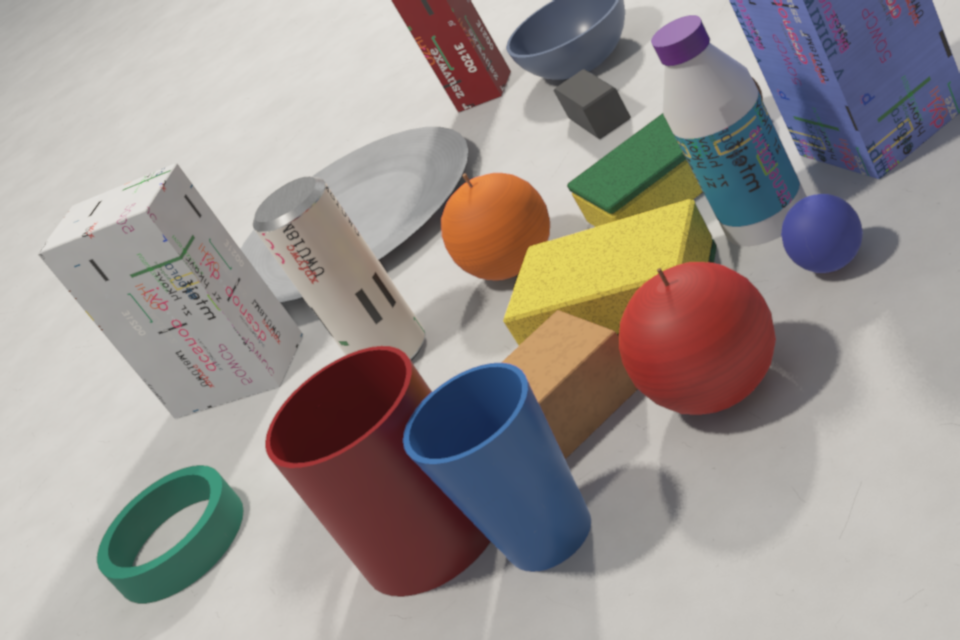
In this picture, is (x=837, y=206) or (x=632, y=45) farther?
(x=632, y=45)

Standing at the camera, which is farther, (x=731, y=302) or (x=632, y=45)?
(x=632, y=45)

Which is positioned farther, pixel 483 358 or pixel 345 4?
pixel 345 4

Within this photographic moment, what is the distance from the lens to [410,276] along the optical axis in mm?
1000

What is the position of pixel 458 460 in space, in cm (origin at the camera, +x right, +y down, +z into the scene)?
(-1.0, 6.4, 63.4)

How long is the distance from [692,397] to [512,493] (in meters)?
0.104

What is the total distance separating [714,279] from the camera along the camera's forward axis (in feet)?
2.241

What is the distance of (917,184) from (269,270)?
531 mm

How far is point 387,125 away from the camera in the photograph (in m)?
1.250

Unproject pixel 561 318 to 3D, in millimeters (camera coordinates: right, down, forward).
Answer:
(46, -1, 779)

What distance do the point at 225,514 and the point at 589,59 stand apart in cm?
47.4

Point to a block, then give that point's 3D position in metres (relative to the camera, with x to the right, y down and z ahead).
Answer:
[592, 104], at (0.082, -0.156, 1.003)

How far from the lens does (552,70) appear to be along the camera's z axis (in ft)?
3.605

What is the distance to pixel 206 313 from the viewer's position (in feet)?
3.078

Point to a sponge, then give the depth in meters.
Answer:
(604,267), 0.803 meters

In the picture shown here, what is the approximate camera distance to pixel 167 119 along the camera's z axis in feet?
5.278

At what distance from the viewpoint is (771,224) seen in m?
0.802

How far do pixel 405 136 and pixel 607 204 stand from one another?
347mm

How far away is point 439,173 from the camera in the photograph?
1086mm
